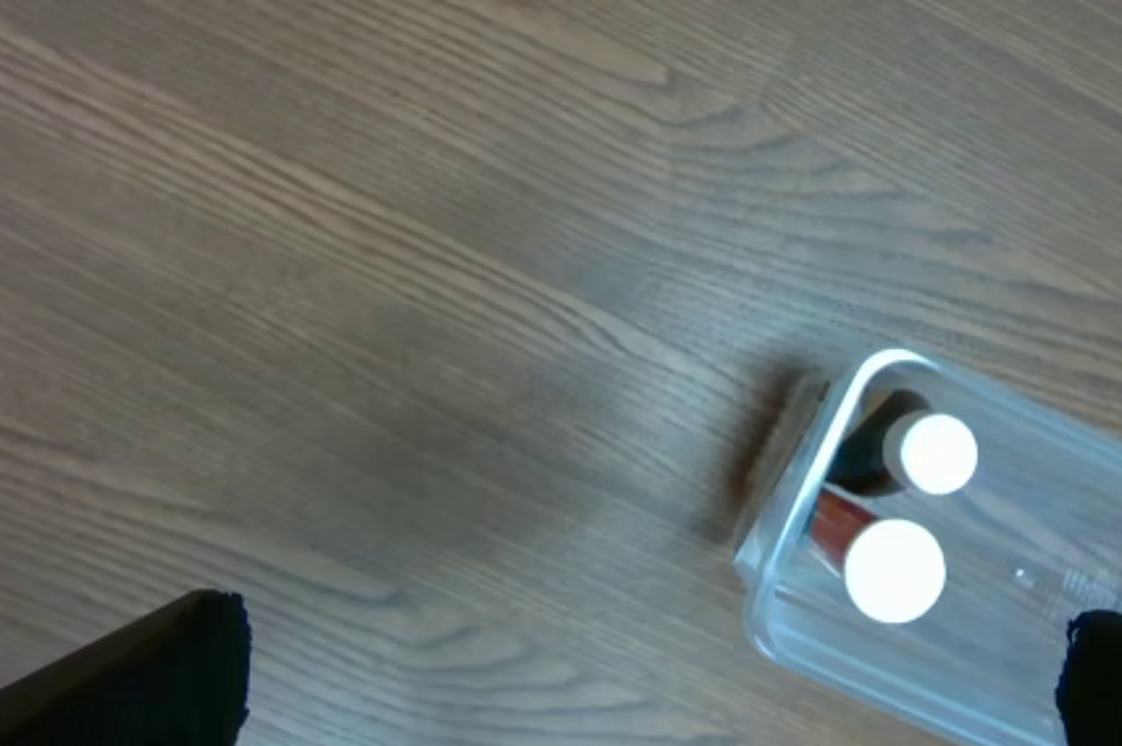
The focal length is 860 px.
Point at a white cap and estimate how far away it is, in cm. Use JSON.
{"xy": [897, 563], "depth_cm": 28.3}
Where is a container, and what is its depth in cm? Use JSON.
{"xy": [1078, 526], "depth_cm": 44.0}
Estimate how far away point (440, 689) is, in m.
0.402
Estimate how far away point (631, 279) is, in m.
0.416
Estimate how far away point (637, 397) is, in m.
0.415
